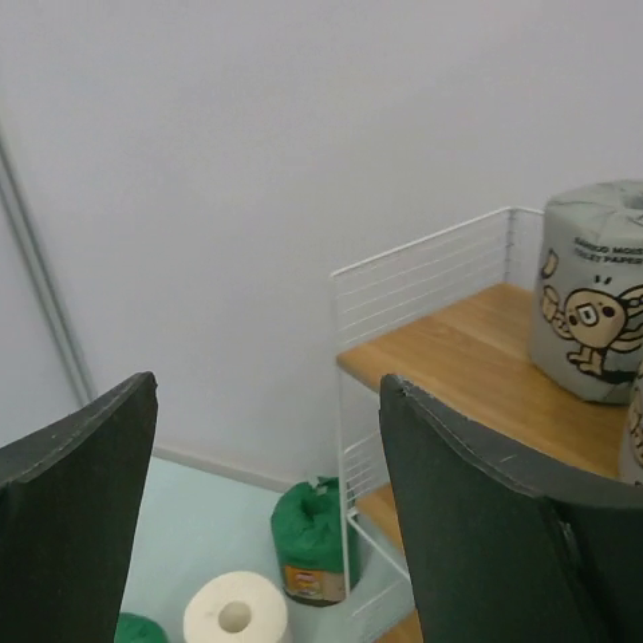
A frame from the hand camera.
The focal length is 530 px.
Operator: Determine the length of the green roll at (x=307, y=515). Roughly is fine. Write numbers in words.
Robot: Fifteen centimetres.
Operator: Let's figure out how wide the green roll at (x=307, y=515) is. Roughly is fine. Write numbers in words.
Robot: Eight centimetres.
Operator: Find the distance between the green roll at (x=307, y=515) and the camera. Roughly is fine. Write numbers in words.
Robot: Sixty-four centimetres.
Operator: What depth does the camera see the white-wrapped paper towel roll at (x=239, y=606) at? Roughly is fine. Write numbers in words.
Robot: Fifty-seven centimetres.
